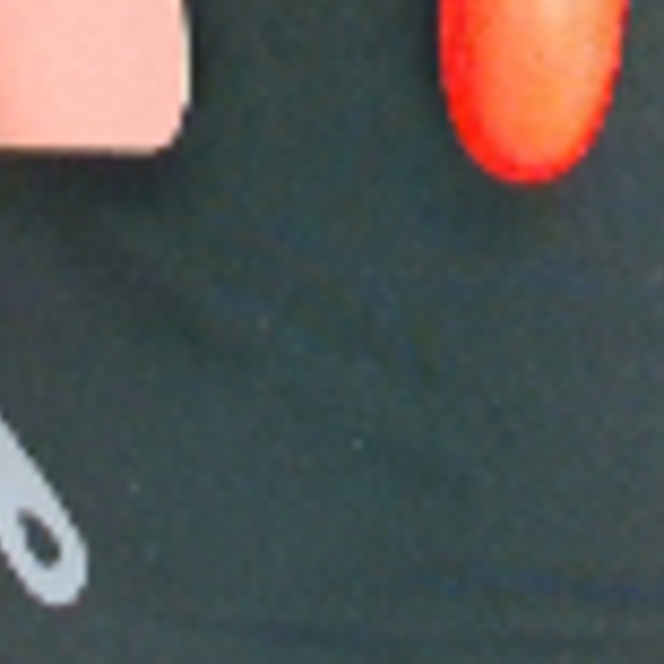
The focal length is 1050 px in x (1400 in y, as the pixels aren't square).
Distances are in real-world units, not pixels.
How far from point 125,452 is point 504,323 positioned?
0.13 metres

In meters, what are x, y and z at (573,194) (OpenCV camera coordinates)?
(0.075, -0.032, 0.326)

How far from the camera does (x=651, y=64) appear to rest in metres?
0.32

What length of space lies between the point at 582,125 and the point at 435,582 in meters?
0.13

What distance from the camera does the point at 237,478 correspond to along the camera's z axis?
0.35 metres

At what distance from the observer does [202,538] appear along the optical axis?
1.155ft

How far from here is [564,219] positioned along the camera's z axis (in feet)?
1.08

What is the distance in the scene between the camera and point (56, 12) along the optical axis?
0.27 meters

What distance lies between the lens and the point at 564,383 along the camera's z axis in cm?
34.2

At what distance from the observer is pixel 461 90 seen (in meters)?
0.28

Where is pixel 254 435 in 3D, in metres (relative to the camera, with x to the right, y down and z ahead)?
(-0.025, 0.025, 0.342)

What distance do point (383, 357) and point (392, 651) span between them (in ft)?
0.28

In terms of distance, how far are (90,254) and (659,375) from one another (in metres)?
0.18

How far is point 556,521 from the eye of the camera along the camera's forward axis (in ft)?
1.17

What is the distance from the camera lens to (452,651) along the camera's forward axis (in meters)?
0.37

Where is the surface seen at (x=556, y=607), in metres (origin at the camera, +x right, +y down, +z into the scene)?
(0.079, 0.073, 0.366)

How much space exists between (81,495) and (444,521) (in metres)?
0.12
